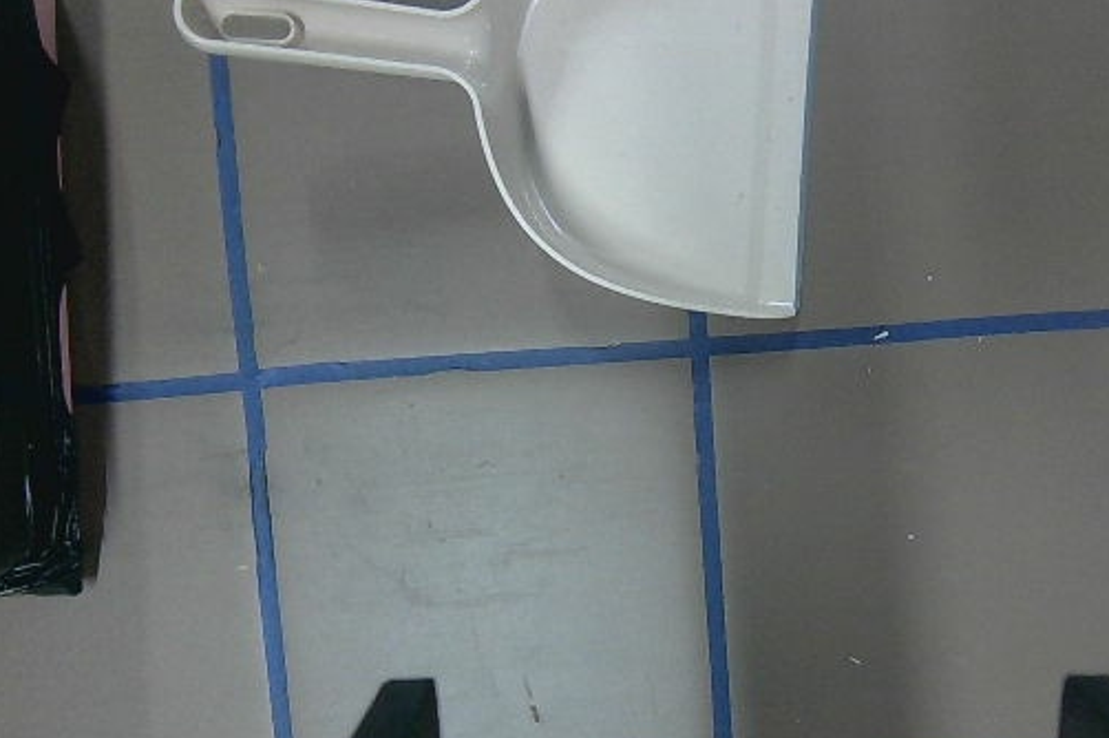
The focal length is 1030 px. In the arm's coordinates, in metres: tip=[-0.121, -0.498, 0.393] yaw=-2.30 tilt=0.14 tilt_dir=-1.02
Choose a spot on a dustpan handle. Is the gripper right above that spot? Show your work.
Dustpan handle: at (228, 18)
Spot straight below the gripper: (686, 456)
Error right in the picture ≈ -0.198 m
Error up in the picture ≈ 0.204 m
Picture right, in the arm's axes = (cos(yaw), sin(yaw)) = (cos(-2.30), sin(-2.30)) = (-0.666, -0.746)
Picture up, in the arm's axes = (-sin(yaw), cos(yaw)) = (0.746, -0.666)
Move = error right × picture right + error up × picture up = -0.198 × (-0.666, -0.746) + 0.204 × (0.746, -0.666) = (0.284, 0.012) m
New position = tip + move = (-0.121, -0.498) + (0.284, 0.012) = (0.163, -0.486) m
Length of the move = √(0.284² + 0.012²) = 0.284 m
Lined up (within 0.02 m)? 0.284 ≥ 0.02, so no
